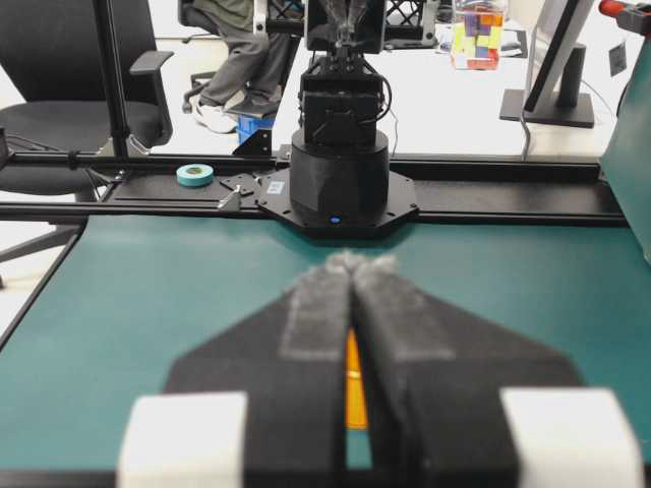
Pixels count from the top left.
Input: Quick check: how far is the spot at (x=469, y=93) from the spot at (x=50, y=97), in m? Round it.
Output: Roughly 1.21 m
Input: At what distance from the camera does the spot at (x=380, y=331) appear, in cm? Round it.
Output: Roughly 11 cm
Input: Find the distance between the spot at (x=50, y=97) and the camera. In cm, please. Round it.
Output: Roughly 189 cm
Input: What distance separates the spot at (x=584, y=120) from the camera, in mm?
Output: Roughly 1179 mm
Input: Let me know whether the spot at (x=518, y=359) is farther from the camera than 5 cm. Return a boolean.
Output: True
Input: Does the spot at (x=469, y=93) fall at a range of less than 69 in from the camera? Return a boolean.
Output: True
